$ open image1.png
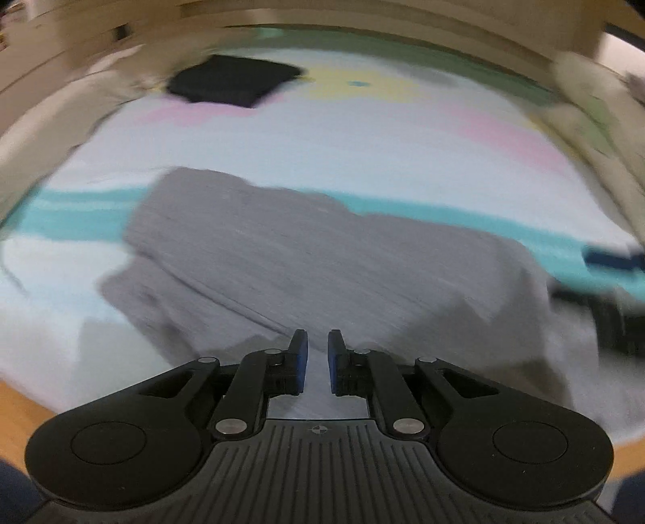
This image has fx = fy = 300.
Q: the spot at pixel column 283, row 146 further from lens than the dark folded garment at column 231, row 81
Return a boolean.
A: False
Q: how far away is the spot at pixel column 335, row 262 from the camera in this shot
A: Approx. 23.9 centimeters.
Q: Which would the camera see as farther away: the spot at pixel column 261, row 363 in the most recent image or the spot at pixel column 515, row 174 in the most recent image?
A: The spot at pixel column 515, row 174 in the most recent image.
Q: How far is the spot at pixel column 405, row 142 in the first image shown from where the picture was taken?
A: Approx. 43.3 centimeters.
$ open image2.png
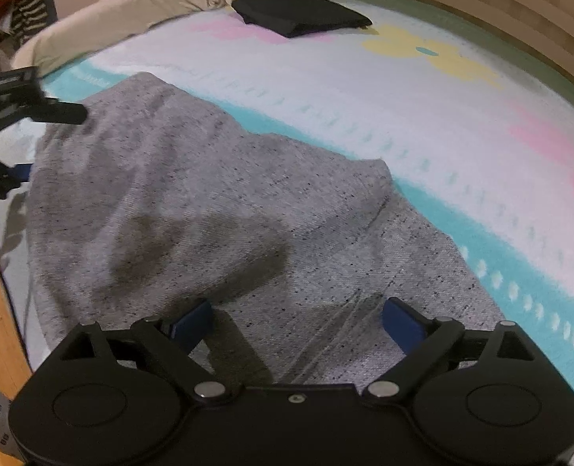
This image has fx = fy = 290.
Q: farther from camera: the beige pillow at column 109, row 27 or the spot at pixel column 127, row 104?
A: The beige pillow at column 109, row 27.
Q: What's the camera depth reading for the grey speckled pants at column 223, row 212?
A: Approx. 17.7 centimeters.
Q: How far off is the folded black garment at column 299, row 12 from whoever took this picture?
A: Approx. 47.1 centimeters.
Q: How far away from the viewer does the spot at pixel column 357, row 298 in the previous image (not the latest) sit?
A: Approx. 22.0 centimeters.
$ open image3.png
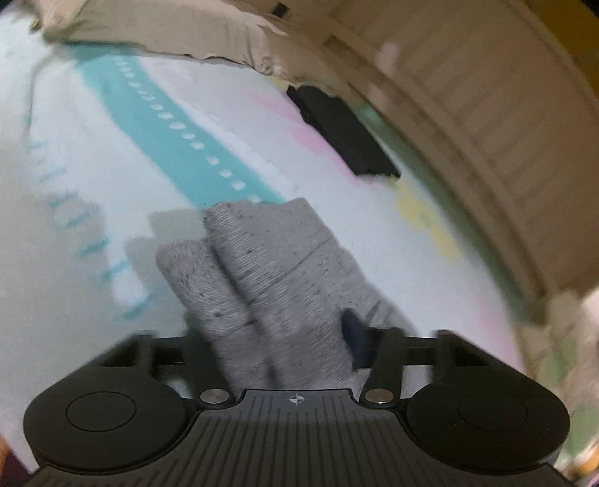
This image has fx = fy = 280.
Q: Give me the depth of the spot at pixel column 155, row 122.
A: Approx. 19.9 centimeters.
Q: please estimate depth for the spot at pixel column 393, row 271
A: Approx. 31.0 centimeters.
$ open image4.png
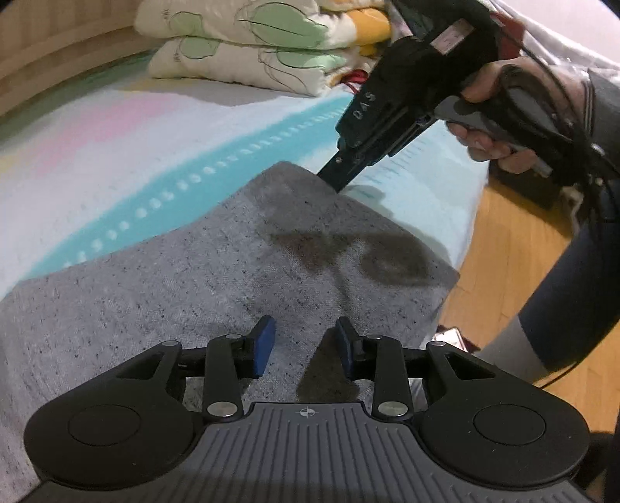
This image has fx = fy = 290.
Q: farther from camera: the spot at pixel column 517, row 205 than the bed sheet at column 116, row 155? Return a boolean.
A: True
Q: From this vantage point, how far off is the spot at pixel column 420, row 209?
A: Approx. 24.3 centimeters.
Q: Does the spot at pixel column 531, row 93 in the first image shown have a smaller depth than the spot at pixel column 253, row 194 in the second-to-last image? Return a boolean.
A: False
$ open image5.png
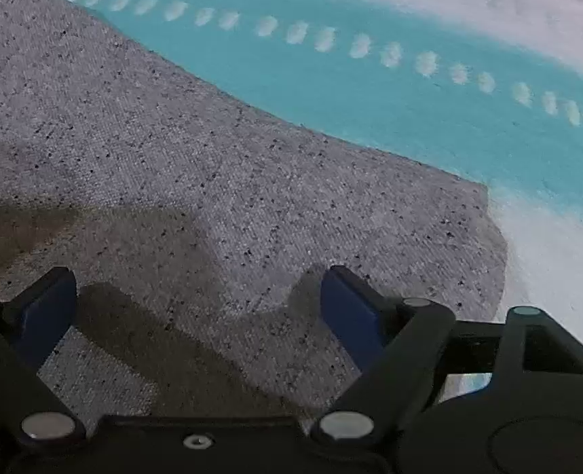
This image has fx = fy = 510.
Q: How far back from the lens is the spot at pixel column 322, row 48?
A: Approx. 24.3 centimeters.
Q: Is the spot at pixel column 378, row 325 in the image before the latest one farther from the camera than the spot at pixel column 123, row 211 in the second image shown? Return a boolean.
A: False
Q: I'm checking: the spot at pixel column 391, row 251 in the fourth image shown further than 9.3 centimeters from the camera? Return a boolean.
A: True
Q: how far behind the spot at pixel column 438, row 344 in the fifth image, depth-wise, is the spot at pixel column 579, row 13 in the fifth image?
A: Approx. 19.1 centimeters.
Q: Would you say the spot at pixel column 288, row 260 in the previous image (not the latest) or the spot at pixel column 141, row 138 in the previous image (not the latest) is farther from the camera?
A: The spot at pixel column 141, row 138 in the previous image (not the latest).
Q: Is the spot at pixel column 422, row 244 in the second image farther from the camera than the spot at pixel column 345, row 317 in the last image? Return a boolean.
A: True
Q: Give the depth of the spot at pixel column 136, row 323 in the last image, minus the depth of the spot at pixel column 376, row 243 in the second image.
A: -2.7 centimeters.
